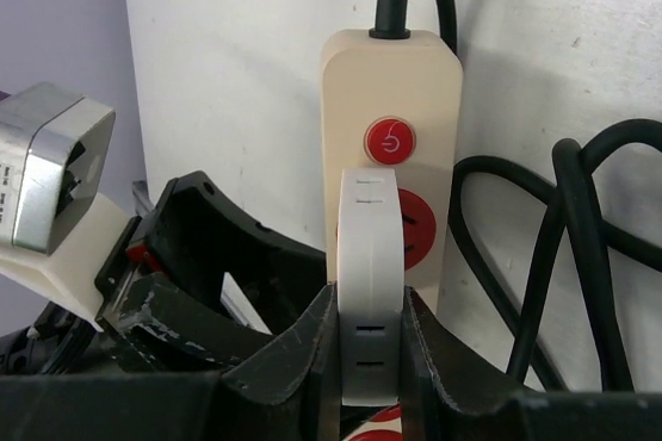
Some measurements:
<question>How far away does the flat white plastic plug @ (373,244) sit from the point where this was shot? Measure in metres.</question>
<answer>Roughly 0.12 m from the viewpoint.</answer>
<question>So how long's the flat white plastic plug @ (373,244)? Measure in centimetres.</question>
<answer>Around 7 cm long.</answer>
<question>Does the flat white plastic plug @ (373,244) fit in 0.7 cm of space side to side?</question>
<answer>no</answer>
